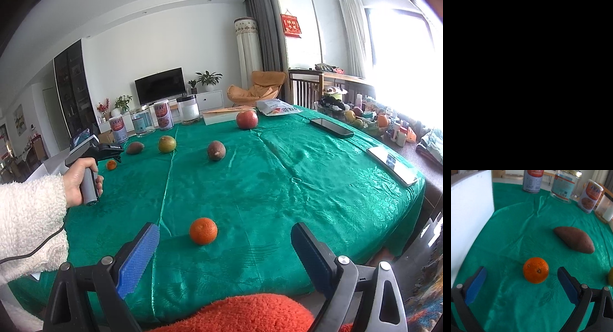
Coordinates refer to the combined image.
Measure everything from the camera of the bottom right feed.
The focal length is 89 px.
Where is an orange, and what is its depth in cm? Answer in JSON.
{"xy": [535, 270], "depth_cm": 9.5}
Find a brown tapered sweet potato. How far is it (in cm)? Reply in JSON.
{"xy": [574, 239], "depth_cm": 12.8}
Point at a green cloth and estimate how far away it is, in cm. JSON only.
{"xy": [508, 227], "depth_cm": 15.7}
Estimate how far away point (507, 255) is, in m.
0.125
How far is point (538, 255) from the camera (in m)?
0.131
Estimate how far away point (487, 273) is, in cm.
10.7
